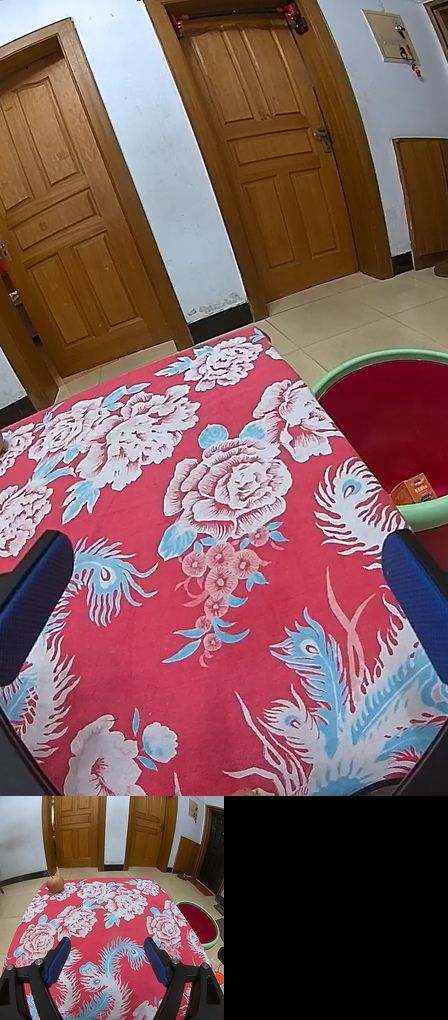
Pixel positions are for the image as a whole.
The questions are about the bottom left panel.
Query: Camera-wise, the apple seen at (55, 884) or the red floral cloth seen at (102, 919), which is closer?
Result: the red floral cloth
Query: Does the spot at pixel (121, 974) fall at a range of less than 0.1 meters from the camera?
Result: nope
Query: How far apart are the spot at pixel (93, 858) and the red floral cloth seen at (102, 919) in real space, point to point? [m]
Result: 1.88 meters
Query: which one is more distant the spot at pixel (93, 858) or the spot at pixel (115, 845)
Result: the spot at pixel (93, 858)
Query: Which is further into the scene, the spot at pixel (112, 859) or the spot at pixel (29, 944)?
Result: the spot at pixel (112, 859)
Query: What depth would a depth sensor at the camera report for the spot at pixel (122, 860)? [m]
Result: 1.87 meters
Query: What's the z-distance of the spot at pixel (131, 850) from the camera? [m]
Result: 1.97 meters
